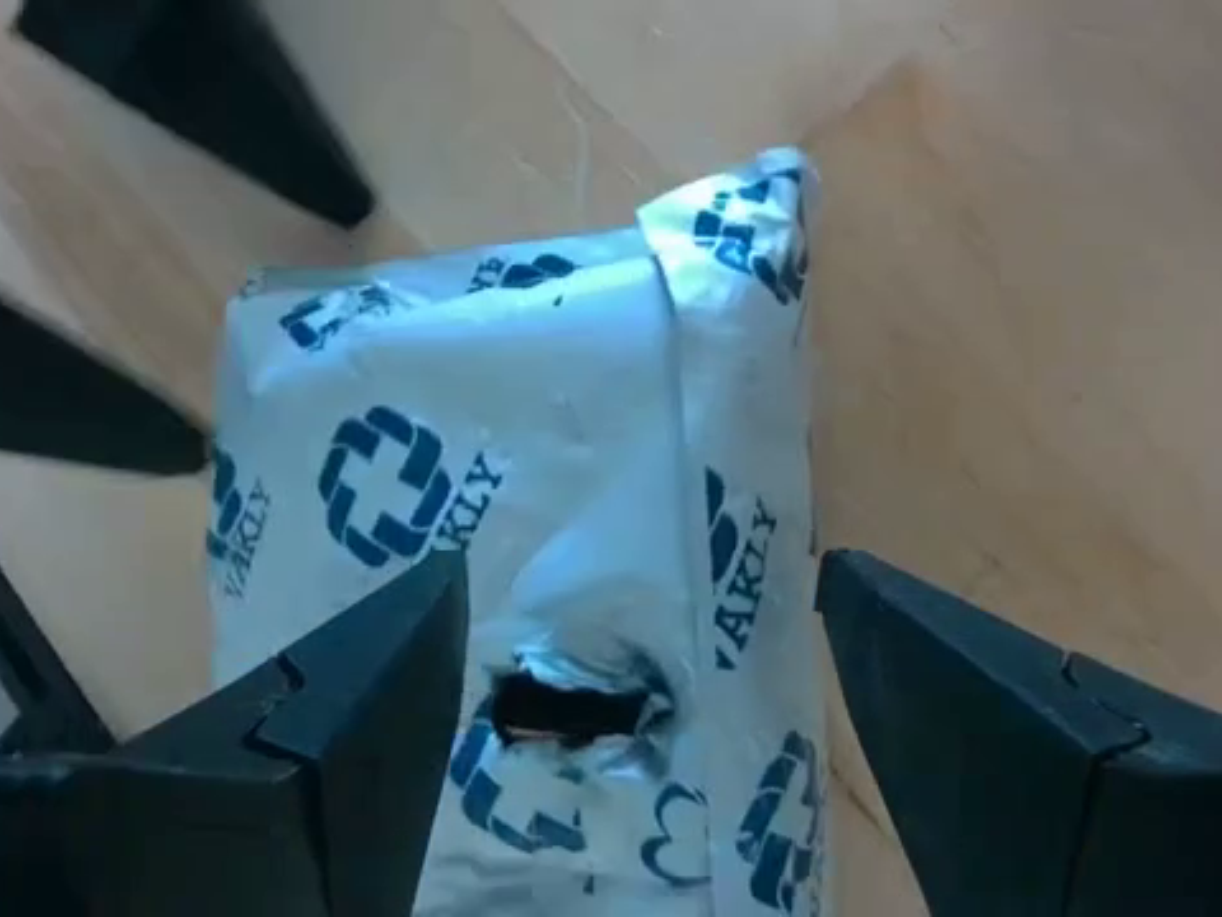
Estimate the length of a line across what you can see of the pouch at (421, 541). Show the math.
Real span: about 10.3 cm
Edges: (209, 547), (810, 531)
Span in pixels = sqrt((810 - 209)^2 + (547 - 531)^2) = 601 px
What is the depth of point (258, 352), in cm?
14.3
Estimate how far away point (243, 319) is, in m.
0.147
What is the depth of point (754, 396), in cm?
11.8
